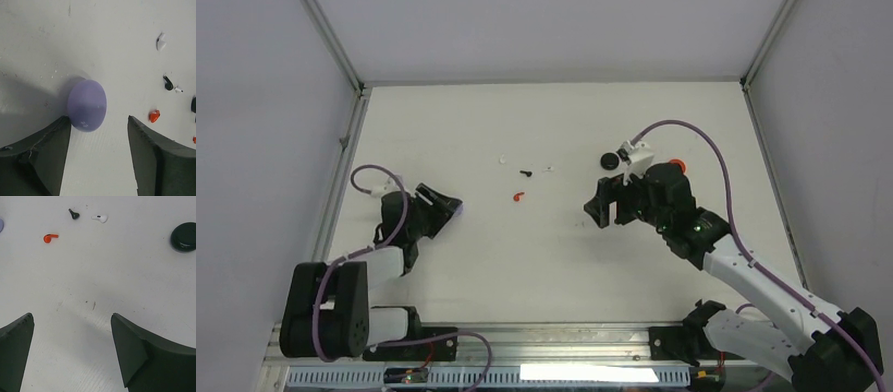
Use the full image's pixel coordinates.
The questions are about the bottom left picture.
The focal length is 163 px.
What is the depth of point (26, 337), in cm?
12.8
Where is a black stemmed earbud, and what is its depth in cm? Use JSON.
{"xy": [73, 214], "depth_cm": 34.1}
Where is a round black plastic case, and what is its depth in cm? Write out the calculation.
Position in the image: (188, 236)
Edge pixels: (188, 222), (188, 251)
Size in pixels = 251 - 222 = 29 px
Actual size ≈ 4.9 cm
Distance from the camera = focal length · actual size / size in pixels = 163 · 4.9 / 29 = 27.5 cm
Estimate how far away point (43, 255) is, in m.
0.354
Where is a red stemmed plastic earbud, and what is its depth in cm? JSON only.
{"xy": [50, 237], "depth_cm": 35.2}
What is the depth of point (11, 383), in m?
0.098
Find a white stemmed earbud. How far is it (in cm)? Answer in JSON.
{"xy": [99, 217], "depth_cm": 32.3}
